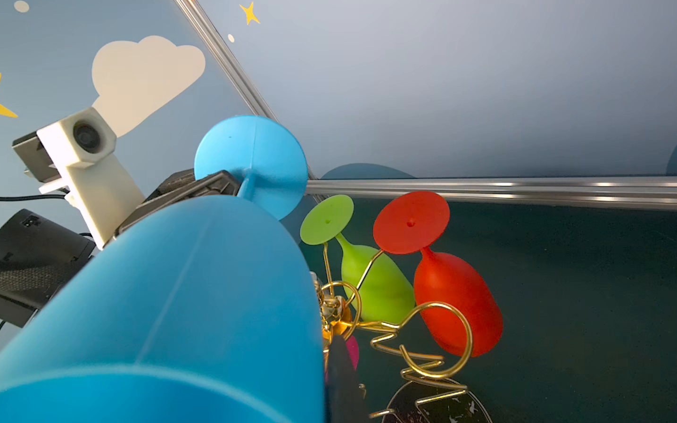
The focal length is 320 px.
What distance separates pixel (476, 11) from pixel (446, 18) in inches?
about 1.7 in
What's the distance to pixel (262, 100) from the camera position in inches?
about 33.4 in
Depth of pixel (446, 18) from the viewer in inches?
about 18.2 in
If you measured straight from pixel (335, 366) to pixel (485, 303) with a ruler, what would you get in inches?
about 12.5 in
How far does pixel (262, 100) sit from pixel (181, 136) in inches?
about 9.2 in
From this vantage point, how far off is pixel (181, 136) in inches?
about 29.5 in
